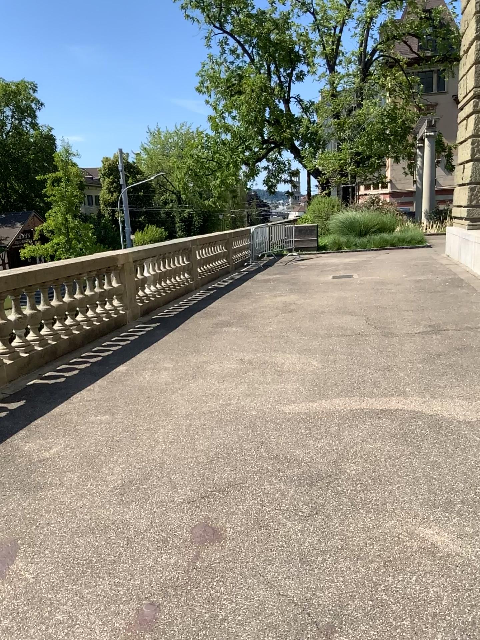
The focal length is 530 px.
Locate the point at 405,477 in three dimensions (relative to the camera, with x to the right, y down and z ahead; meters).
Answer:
(0.90, 0.89, 2.89)

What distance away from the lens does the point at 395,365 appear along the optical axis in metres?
4.67

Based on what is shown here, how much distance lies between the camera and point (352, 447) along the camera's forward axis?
331cm

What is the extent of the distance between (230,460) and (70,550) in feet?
3.63

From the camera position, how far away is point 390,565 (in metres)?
2.21

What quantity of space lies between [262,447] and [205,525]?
89 cm

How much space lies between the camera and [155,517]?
273 centimetres

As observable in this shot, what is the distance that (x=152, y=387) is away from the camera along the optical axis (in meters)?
4.92

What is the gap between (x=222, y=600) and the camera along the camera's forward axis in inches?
81.5

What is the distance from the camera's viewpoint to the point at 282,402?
13.7 feet

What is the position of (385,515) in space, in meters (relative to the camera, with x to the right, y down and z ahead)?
(0.71, 0.98, 2.57)

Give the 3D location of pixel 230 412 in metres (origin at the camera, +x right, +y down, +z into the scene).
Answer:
(-0.07, 0.77, 4.12)

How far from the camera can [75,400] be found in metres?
4.81

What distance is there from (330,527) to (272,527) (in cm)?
27

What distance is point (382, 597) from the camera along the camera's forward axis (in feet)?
6.67

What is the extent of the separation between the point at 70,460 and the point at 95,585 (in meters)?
1.36

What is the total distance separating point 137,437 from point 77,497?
83 centimetres
